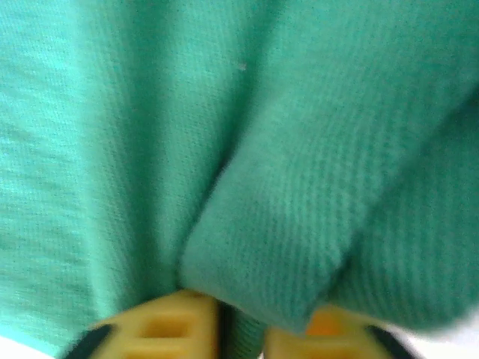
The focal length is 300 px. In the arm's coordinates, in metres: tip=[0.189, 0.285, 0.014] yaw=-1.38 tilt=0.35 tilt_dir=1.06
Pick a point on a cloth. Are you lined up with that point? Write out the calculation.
Cloth: pixel (270, 157)
Going straight down, the gripper lands at: (241, 293)
Offset right in the image ~ 0.010 m
Offset up in the image ~ 0.046 m
Image right, in the arm's axes = (cos(yaw), sin(yaw)) = (cos(-1.38), sin(-1.38)) = (0.190, -0.982)
Image up, in the arm's axes = (-sin(yaw), cos(yaw)) = (0.982, 0.190)
Move = offset right * image right + offset up * image up = 0.010 * (0.190, -0.982) + 0.046 * (0.982, 0.190) = (0.047, -0.001) m
Goal = tip + move = (0.189, 0.285) + (0.047, -0.001) = (0.236, 0.284) m
Length of the move = sqrt(0.047**2 + (-0.001)**2) = 0.047 m
Lined up (within 0.02 m)? 0.047 >= 0.02, so no
